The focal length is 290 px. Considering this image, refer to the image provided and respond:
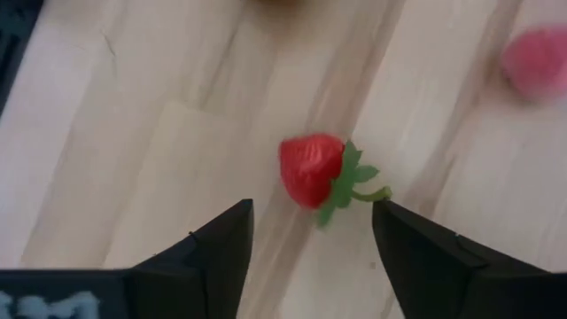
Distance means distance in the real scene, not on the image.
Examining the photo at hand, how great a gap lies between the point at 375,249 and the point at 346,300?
0.028m

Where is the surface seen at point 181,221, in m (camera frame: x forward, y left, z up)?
(0.145, 0.053, -0.031)

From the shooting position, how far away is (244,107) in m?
0.142

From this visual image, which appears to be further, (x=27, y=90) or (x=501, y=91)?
(x=27, y=90)

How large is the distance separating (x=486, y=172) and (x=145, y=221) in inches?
6.52

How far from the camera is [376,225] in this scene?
10.2 cm

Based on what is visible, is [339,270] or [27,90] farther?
[27,90]

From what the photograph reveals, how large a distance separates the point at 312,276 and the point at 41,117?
6.65 inches

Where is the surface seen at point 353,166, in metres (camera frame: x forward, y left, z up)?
(0.114, -0.028, -0.002)

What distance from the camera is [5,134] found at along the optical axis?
0.522ft

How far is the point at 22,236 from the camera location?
157 millimetres

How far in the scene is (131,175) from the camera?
0.489 feet

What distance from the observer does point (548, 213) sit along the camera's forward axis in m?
0.123

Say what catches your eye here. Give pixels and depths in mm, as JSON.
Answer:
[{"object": "red strawberry", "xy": [312, 170], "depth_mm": 110}]

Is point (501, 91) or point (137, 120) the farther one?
point (137, 120)

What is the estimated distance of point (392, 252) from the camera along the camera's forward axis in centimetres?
8.8

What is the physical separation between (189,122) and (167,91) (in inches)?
0.79

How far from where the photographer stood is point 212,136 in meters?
0.144
